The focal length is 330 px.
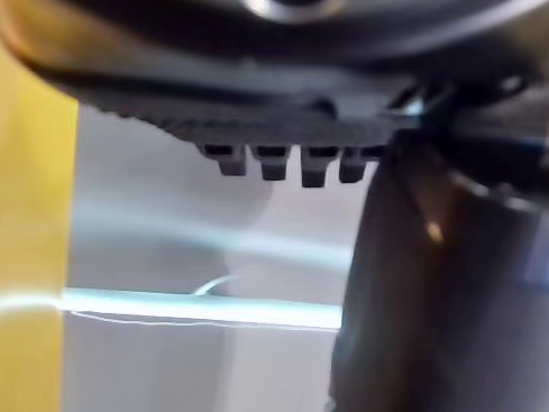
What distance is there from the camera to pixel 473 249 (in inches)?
1.78

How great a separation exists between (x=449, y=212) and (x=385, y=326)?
0.025 metres

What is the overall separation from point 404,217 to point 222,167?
6.5cm

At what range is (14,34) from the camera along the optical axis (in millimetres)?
59

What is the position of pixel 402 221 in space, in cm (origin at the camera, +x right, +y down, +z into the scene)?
(2.3, 0.3, 5.8)

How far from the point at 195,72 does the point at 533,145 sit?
6.3 cm

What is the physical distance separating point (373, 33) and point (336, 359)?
6.8 centimetres

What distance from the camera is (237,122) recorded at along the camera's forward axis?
0.265ft

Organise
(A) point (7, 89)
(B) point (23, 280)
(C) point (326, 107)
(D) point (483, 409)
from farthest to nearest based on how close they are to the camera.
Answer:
(B) point (23, 280), (A) point (7, 89), (C) point (326, 107), (D) point (483, 409)

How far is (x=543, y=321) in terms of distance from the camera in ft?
0.140

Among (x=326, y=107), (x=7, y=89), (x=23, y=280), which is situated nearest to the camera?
(x=326, y=107)

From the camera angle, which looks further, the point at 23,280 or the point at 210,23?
the point at 23,280

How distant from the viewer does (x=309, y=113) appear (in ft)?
0.245

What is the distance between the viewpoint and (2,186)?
11.5 centimetres

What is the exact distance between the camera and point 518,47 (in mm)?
54

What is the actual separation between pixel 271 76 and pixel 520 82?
0.150 ft

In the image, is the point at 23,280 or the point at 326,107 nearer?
the point at 326,107

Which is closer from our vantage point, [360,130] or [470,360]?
[470,360]

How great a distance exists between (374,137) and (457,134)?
2.1 cm

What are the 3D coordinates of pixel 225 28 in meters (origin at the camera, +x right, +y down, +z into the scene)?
(-0.009, -0.032, 0.062)

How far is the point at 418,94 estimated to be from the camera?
0.064 metres

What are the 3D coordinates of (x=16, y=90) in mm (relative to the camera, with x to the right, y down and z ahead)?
(-77, -35, 106)

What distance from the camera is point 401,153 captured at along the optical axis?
0.202 feet
